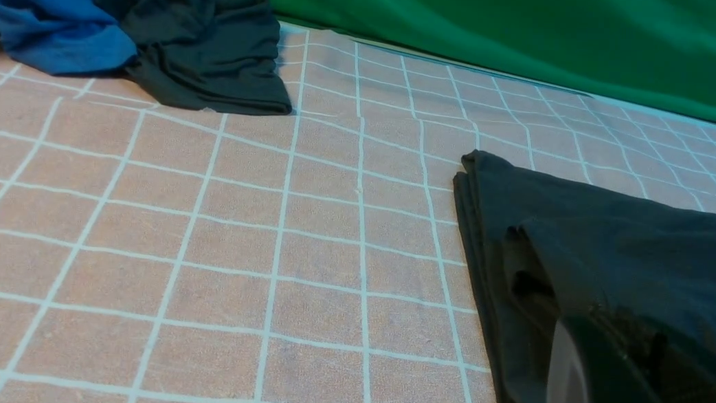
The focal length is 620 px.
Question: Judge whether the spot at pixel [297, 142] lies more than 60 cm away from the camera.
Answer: No

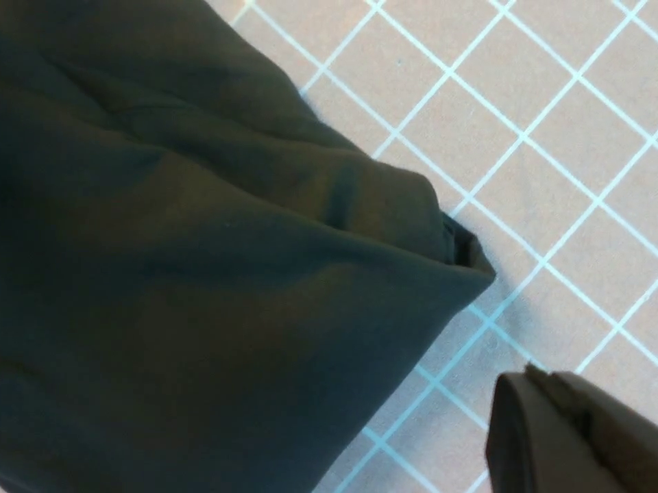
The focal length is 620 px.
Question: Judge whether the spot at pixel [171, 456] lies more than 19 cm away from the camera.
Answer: Yes

